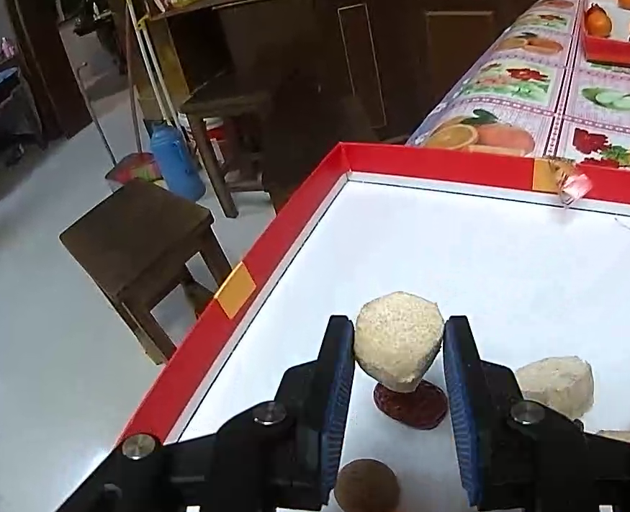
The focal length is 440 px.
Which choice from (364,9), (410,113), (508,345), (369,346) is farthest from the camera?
(410,113)

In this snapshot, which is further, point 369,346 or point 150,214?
point 150,214

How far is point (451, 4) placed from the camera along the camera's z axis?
1.172 meters

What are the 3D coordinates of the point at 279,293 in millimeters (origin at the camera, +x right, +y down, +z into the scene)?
(-19, 19, 231)

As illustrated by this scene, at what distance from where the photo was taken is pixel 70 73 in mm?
2887

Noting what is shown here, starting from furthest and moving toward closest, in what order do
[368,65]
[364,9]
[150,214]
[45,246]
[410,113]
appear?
[45,246], [410,113], [368,65], [364,9], [150,214]

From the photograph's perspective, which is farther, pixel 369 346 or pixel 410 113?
pixel 410 113

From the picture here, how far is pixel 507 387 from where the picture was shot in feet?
0.272

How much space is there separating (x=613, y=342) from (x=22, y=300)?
2.029m

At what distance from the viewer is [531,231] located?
0.219 meters

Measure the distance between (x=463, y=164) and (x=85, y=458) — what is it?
1.232 m

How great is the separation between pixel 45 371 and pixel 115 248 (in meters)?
0.806

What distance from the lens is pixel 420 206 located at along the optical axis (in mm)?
255

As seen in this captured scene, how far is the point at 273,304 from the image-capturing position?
0.227 metres

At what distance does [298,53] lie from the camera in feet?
4.573

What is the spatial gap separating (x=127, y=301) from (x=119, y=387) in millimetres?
558

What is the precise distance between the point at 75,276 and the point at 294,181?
1246 mm

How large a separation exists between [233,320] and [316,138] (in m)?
0.824

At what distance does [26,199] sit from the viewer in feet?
7.963

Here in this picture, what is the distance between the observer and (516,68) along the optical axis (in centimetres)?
38.1

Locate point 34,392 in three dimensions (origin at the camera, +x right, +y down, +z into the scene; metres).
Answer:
(-0.958, 0.468, 1.228)

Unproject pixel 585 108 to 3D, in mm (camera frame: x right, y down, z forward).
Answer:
(232, -127, 318)

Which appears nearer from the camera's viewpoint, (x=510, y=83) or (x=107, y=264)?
(x=510, y=83)
